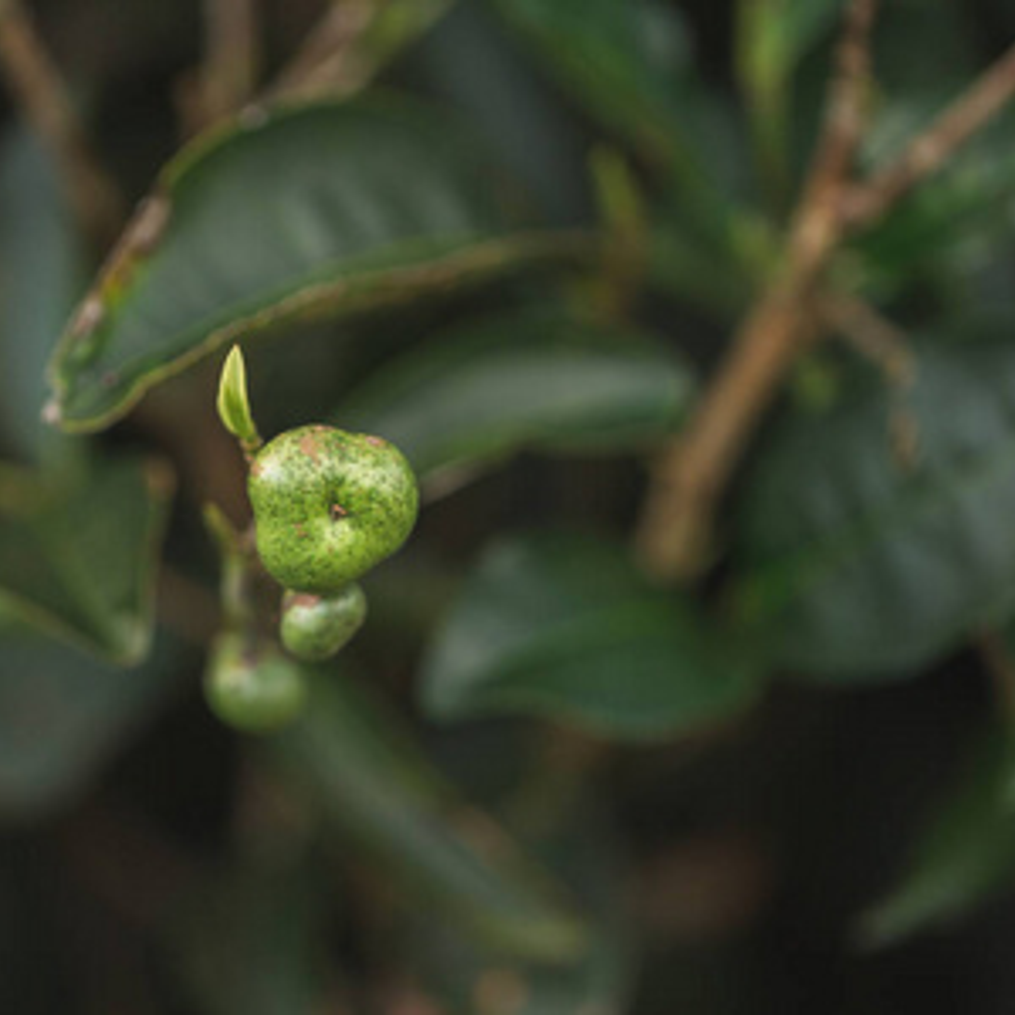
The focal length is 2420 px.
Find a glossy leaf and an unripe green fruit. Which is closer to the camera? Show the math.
Glossy leaf: pixel (282, 245), depth ~ 26.1 cm
Unripe green fruit: pixel (329, 505), depth ~ 19.1 cm
Compare the depths: 19.1 < 26.1
Closer: unripe green fruit
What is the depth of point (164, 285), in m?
0.242
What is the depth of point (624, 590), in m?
0.304
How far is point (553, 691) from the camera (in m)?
0.283
